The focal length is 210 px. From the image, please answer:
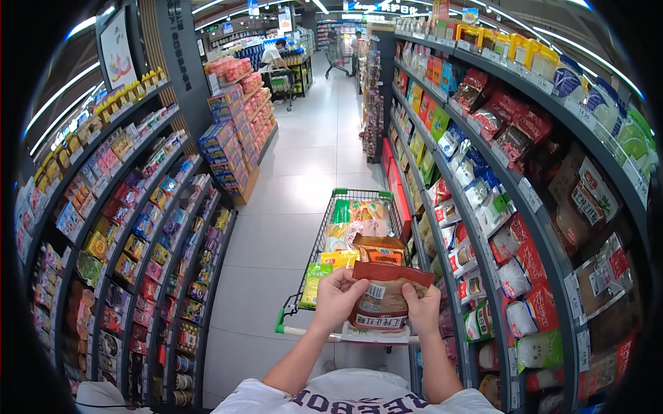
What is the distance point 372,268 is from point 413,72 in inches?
56.15

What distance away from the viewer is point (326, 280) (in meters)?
0.364

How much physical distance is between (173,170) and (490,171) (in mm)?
1931

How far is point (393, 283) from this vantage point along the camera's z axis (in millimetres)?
359

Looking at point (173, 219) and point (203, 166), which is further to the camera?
point (203, 166)

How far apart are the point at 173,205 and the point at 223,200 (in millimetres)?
730

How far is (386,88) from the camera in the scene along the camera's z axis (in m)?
1.816

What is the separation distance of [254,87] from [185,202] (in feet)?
5.926

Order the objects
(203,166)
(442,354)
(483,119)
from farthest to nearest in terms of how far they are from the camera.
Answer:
(203,166), (483,119), (442,354)

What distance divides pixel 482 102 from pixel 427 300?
0.794m

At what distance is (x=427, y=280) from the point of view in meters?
0.344

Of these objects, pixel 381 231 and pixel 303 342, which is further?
pixel 381 231

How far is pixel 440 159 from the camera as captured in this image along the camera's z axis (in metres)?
0.957

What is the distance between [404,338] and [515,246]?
1.589 feet

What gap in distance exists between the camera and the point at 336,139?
301.8cm

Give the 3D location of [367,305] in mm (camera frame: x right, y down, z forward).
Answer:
(53, 165, 366)

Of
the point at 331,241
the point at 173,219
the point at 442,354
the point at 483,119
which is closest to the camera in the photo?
the point at 442,354

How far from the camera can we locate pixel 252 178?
7.682 ft

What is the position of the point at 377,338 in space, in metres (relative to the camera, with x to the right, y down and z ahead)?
(0.084, 0.270, 0.412)

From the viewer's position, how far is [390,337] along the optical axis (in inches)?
16.08

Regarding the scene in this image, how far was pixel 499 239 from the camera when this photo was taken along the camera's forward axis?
1.929ft

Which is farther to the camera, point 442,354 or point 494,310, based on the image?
point 494,310

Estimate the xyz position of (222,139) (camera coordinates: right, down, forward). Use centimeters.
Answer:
(-102.4, -67.0, 157.2)
